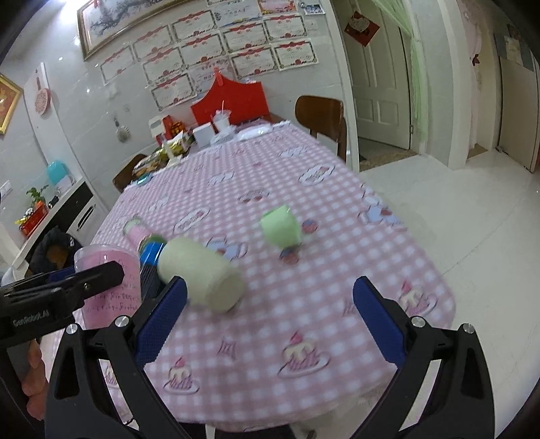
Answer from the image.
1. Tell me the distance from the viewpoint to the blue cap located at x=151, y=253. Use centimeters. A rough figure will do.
29 cm
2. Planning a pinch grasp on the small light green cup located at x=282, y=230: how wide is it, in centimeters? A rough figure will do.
5 cm
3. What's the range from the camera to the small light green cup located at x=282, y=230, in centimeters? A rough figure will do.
28 cm
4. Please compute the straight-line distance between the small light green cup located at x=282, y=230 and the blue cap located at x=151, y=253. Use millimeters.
205 mm
